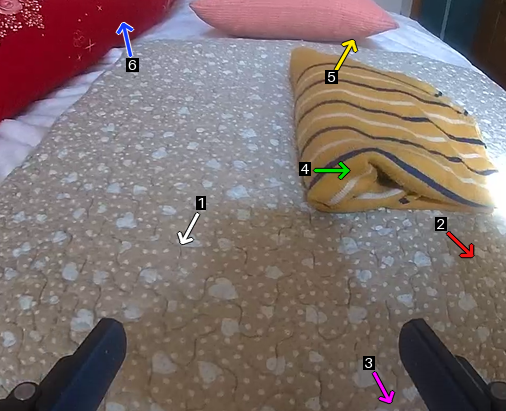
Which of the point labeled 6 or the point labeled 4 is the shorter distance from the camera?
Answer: The nearer to the camera, of the point labeled 6 and the point labeled 4, is the point labeled 4.
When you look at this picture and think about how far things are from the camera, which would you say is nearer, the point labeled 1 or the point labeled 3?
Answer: Of the point labeled 1 and the point labeled 3, the lower depth value goes to the point labeled 3.
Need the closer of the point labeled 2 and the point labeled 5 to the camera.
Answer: Checking the point labeled 2 against the point labeled 5, the one with less depth is the point labeled 2.
